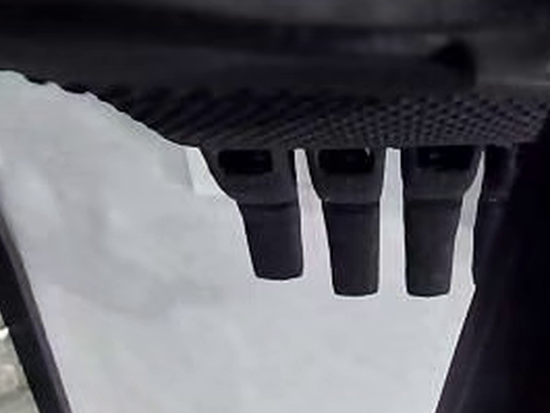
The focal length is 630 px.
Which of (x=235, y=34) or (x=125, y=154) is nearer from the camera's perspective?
(x=235, y=34)

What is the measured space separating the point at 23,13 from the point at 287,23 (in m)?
0.020

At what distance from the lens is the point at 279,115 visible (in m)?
0.089

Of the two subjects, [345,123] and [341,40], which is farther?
[345,123]

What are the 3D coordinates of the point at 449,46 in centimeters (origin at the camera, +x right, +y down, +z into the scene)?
(1.5, -1.4, 5.8)

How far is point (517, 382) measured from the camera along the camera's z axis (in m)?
0.056

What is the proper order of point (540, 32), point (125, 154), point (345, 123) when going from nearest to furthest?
1. point (540, 32)
2. point (345, 123)
3. point (125, 154)

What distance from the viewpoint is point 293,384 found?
0.691 m

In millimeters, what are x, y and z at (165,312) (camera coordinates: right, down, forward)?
(-125, 125, 781)

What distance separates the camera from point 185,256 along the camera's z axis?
0.734 meters

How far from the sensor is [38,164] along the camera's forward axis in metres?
0.837

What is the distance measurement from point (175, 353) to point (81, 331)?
157mm

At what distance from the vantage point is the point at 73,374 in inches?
36.70

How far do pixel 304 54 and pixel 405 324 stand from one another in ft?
1.788

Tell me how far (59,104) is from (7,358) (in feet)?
1.209

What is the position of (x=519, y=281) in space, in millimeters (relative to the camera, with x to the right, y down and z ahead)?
(23, 6, 56)

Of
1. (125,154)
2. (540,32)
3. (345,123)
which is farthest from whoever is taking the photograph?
(125,154)

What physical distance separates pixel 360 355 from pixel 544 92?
1.914 ft

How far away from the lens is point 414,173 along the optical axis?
138 mm

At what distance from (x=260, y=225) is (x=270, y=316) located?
20.62 inches

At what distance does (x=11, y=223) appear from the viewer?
90.2cm

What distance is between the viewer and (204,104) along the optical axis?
0.086 meters

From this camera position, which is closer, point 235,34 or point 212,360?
point 235,34
